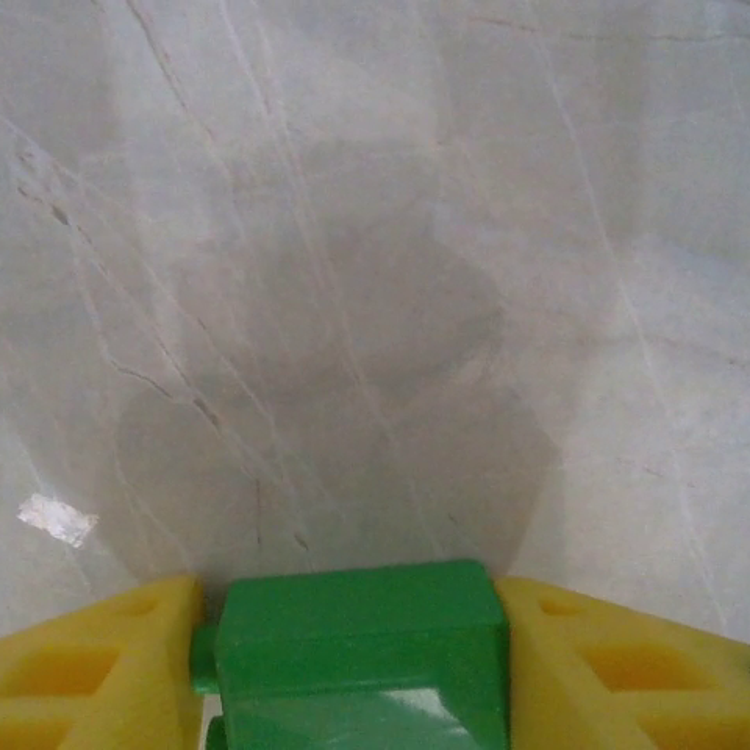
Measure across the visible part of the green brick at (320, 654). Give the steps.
Physical span ≈ 3.9 cm
Edge pixels: (214, 654), (507, 654)
Apparent span = 507 − 214 = 293 px
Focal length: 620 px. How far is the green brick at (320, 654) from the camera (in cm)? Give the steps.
Distance from the camera = focal length × physical span ÷ apparent span = 620 × 3.9 ÷ 293 = 8.3 cm
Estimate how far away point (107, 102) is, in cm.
7.7
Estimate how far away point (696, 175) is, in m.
0.08
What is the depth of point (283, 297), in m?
0.08
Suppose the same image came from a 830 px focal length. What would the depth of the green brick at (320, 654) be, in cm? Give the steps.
Distance from the camera = focal length × physical span ÷ apparent span = 830 × 3.9 ÷ 293 = 11.0 cm
